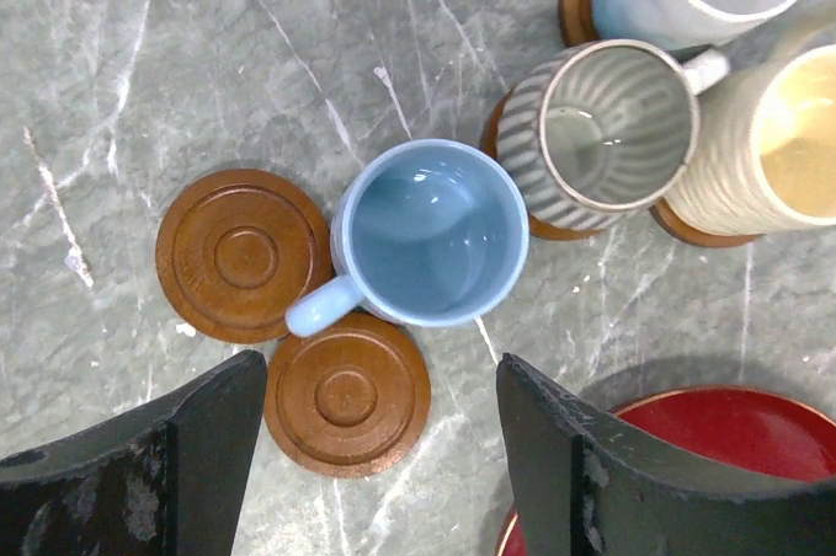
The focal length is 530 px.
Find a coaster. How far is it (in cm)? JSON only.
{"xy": [244, 233], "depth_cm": 33.5}
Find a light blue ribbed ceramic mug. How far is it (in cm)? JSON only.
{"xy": [430, 228], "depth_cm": 34.3}
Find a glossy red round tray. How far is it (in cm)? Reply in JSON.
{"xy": [752, 429], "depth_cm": 37.5}
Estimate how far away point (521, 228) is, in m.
0.258
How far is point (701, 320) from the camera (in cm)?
37.0
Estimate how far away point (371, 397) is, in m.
0.349
